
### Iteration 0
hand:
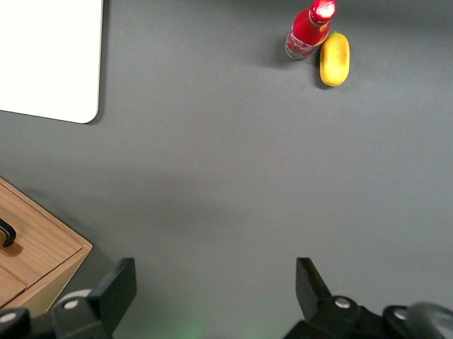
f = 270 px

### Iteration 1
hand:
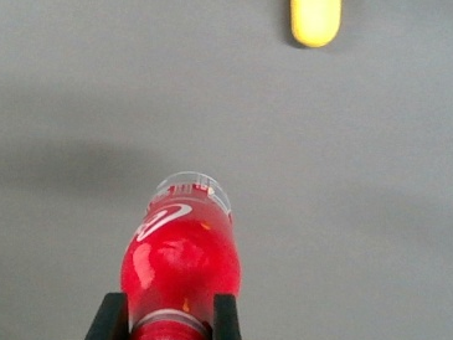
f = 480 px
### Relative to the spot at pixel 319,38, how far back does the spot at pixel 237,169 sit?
8.4 cm

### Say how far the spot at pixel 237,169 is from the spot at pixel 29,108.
24.5 cm

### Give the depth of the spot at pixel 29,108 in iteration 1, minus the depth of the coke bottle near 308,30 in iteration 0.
16.4 cm

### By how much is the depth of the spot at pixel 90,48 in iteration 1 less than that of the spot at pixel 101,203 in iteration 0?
7.7 cm

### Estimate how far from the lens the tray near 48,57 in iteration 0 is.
52.2 cm

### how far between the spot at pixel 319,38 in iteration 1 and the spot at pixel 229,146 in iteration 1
15.3 cm

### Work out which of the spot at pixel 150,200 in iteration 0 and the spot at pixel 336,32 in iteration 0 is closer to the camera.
the spot at pixel 336,32 in iteration 0

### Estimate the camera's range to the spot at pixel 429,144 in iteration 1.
54.3 cm

